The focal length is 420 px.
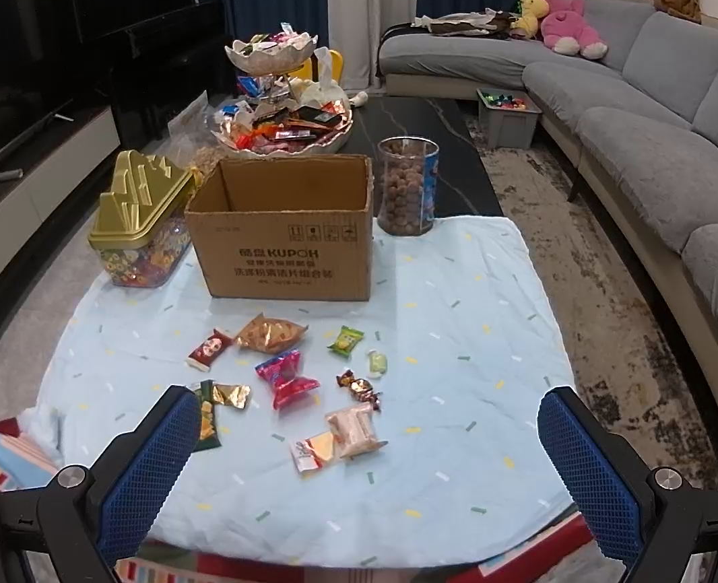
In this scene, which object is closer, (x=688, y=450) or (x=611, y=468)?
(x=611, y=468)

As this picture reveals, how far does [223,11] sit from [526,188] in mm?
2311

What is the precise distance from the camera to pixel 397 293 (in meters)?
0.58

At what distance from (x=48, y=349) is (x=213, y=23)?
223.9 centimetres

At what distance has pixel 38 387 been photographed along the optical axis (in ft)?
3.03

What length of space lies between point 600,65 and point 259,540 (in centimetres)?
248.2

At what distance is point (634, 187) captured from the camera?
2.994 ft

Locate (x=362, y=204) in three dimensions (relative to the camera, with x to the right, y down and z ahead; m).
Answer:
(0.004, -0.131, 0.619)

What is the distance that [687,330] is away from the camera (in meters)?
0.78

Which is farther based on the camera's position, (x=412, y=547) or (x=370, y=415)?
(x=370, y=415)

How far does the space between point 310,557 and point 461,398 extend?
23.8 cm

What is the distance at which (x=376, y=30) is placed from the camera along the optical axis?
2.31m

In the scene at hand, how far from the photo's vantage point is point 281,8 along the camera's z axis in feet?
7.38

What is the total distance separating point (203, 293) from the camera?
591 millimetres

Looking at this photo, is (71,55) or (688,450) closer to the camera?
(688,450)

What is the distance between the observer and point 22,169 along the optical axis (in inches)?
44.15

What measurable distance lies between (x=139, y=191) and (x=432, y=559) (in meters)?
0.61

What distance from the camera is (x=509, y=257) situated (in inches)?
24.31

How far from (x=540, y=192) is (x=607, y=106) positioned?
45.2cm

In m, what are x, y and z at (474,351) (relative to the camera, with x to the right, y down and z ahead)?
(0.141, 0.074, 0.494)

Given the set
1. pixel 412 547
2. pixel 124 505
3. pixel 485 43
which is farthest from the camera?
pixel 485 43

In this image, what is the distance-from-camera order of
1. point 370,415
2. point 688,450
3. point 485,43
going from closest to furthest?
1. point 370,415
2. point 688,450
3. point 485,43

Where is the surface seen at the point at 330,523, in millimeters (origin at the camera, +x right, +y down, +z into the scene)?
(-28, 222, 353)
